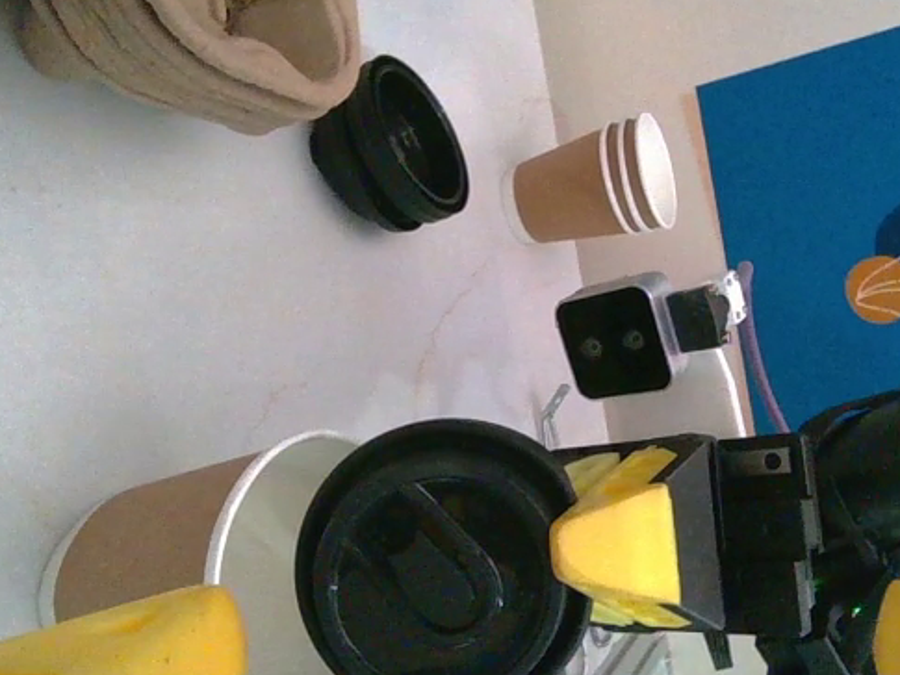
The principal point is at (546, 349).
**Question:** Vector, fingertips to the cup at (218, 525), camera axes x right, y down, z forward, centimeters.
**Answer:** (-8.5, 1.0, 9.1)

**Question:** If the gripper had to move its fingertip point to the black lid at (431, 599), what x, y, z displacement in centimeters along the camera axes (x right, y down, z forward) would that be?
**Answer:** (-3.3, 3.4, 10.8)

